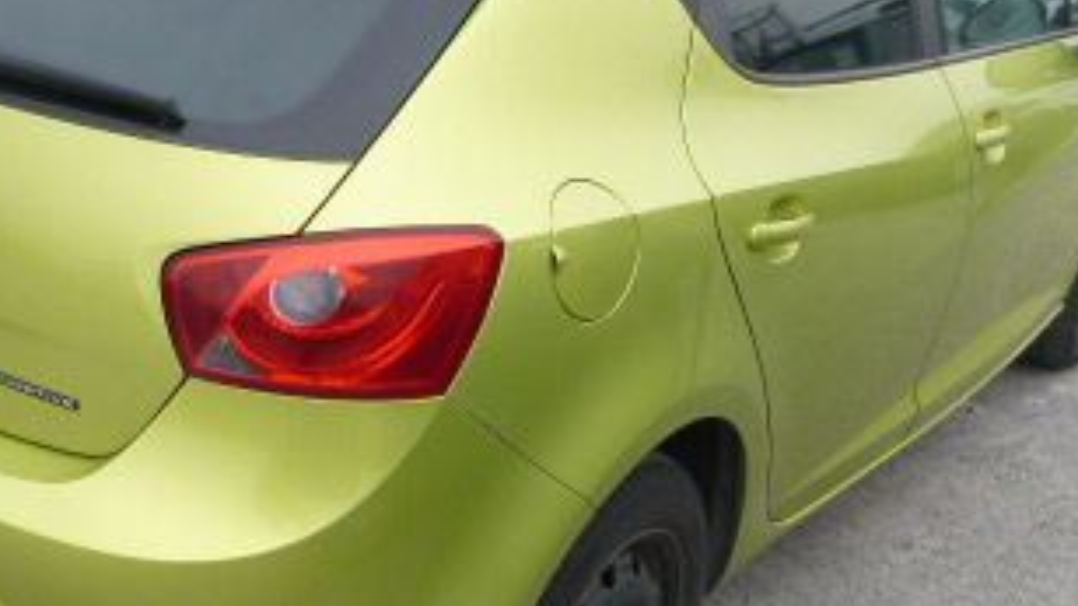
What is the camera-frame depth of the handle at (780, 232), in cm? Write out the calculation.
Edge pixels: (745, 244), (813, 226)
Actual size across the line of sight ≈ 9.5 cm
Size in pixels = sqrt((813 - 745)^2 + (244 - 226)^2) = 70 px
Focal length ≈ 1620 px
Distance = focal length * actual size / size in pixels = 1620 * 9.5 / 70 = 219.9 cm
